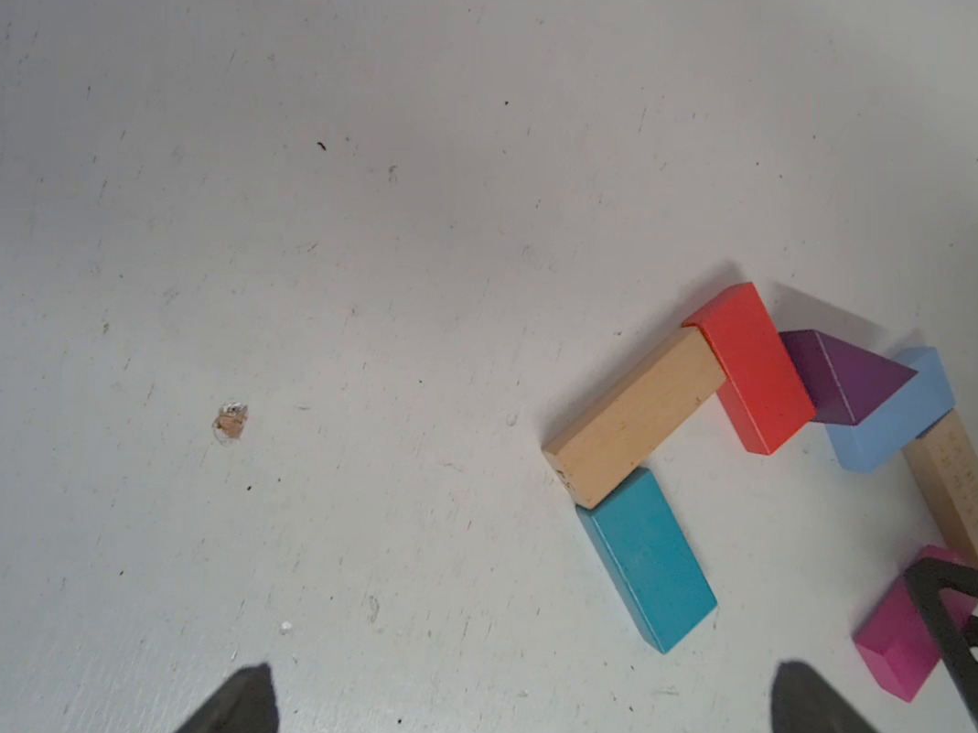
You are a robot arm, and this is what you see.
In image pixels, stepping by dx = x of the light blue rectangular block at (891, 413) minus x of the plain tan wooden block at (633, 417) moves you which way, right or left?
Right.
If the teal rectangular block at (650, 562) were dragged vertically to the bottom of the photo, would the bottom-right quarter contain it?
Yes.
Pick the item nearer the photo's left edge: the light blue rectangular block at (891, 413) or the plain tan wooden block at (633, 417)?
The plain tan wooden block.
